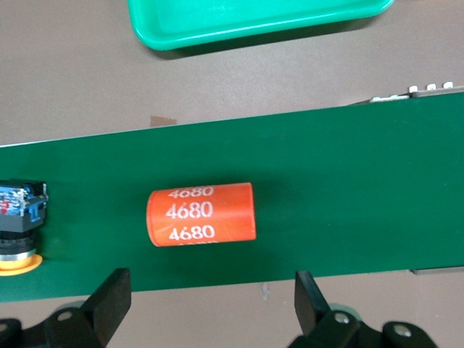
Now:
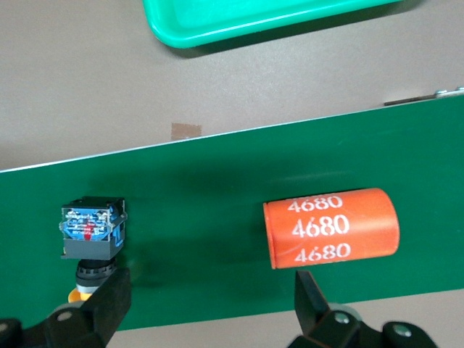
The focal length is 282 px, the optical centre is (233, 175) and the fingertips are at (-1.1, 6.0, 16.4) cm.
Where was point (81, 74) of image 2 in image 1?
[73, 68]
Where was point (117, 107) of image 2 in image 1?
[103, 99]
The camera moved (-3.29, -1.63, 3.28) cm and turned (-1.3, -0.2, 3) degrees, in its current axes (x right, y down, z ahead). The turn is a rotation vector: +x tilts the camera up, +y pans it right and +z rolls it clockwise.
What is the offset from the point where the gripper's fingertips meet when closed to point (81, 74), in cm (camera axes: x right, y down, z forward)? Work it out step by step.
Match in image 1: (73, 68)
Lens distortion: small
Corrected for the turn = (73, 68) rotated by (1.3, 0.2, -3) degrees = (67, 69)
Disparity in x = 67 - 81 = -14 px
Pixels from centre = 67 - 233 = -166 px
Depth = (focal length * move right - pixels from centre * move ahead) / disparity = (282 * (-3.29) - (-166) * 3.28) / (-14) = (-927.78 - (-544.48)) / (-14) = -383.3 / (-14) = 27.4 cm
Right of the camera: about -15.0 cm
Down from the camera: about -9.9 cm
Offset = (right, down, depth) - fingertips = (-15.0, -9.9, 27.4) - (-1.1, 6.0, 16.4) = (-13.9, -15.9, 11.0) cm
Would closing now pinch that exact spot? no
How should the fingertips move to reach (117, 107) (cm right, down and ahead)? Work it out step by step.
Match in image 1: (103, 99)
Lens distortion: small
Corrected for the turn = (103, 99) rotated by (1.3, 0.2, -3) degrees = (99, 99)
Disparity in x = 99 - 117 = -18 px
Pixels from centre = 99 - 233 = -134 px
Depth = (focal length * move right - pixels from centre * move ahead) / disparity = (282 * (-3.29) - (-134) * 3.28) / (-18) = (-927.78 - (-439.52)) / (-18) = -488.26 / (-18) = 27.1 cm
Right of the camera: about -11.3 cm
Down from the camera: about -6.6 cm
Offset = (right, down, depth) - fingertips = (-11.3, -6.6, 27.1) - (-1.1, 6.0, 16.4) = (-10.2, -12.6, 10.7) cm
Would closing now pinch that exact spot? no
